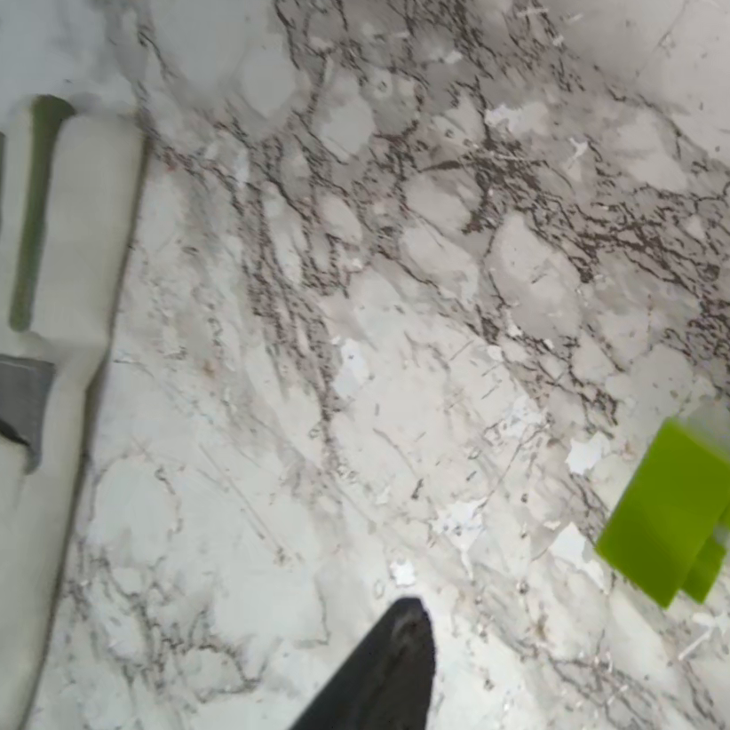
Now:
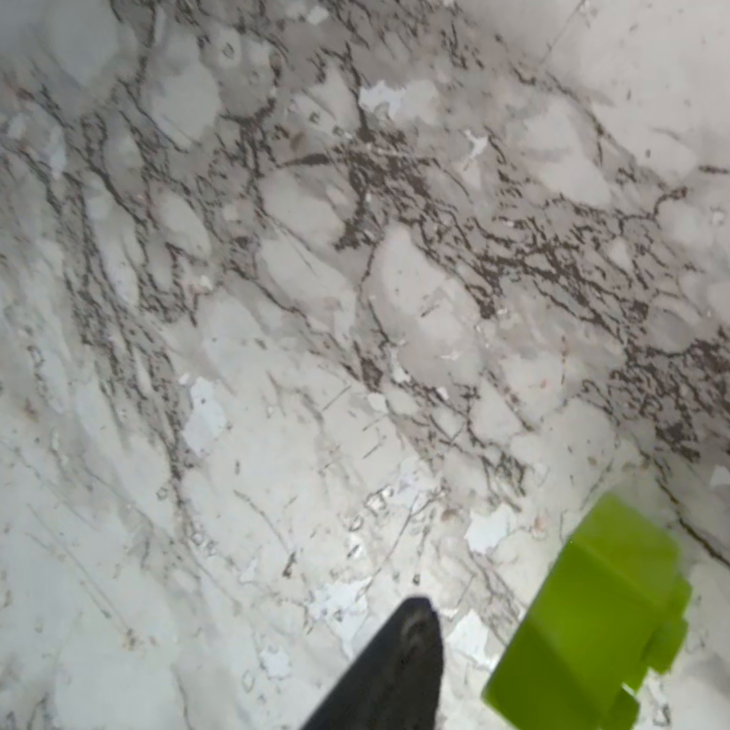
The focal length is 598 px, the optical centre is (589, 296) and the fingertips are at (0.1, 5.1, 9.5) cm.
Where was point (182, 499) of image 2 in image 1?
[329, 437]
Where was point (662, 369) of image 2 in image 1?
out of view
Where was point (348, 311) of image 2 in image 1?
[472, 281]
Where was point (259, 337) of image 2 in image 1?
[399, 305]
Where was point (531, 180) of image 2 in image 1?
[622, 174]
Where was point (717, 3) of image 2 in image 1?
out of view
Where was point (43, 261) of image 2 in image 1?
[226, 251]
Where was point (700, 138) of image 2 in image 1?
out of view
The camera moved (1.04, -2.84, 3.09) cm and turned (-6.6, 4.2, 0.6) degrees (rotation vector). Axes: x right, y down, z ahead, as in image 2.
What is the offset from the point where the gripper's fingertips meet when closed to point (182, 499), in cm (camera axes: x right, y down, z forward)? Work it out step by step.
Match in image 1: (329, 437)
Lens distortion: small
Corrected for the turn = (329, 437) rotated by (6.6, -4.2, -0.6) degrees = (282, 372)
Disparity in y = 372 - 499 = -127 px
Pixels from centre = 372 - 296 = 76 px
Depth = (focal length · move down - pixels from centre · move ahead) / disparity = (598 · (-2.84) - 76 · 3.09) / (-127) = (-1698.32 - 234.84) / (-127) = -1933.16 / (-127) = 15.2 cm
Right of the camera ≈ -10.4 cm
Down from the camera ≈ 4.9 cm
Offset = (right, down, depth) - fingertips = (-10.4, 4.9, 15.2) - (0.1, 5.1, 9.5) = (-10.5, -0.2, 5.7) cm
Between the fingers? no
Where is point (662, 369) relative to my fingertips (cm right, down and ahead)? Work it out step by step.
Match in image 1: out of view, so can't triangulate
Estimated depth ≈ 13.0 cm
Right of the camera = (x - centre x) · depth / focal length = (662 - 589) · 13.0 / 598 = 1.6 cm
Down from the camera = (y - centre y) · depth / focal length = (369 - 296) · 13.0 / 598 = 1.6 cm
Offset = (right, down, depth) - fingertips = (1.6, 1.6, 13.0) - (0.1, 5.1, 9.5) = (1.5, -3.5, 3.5) cm
Between the fingers? no
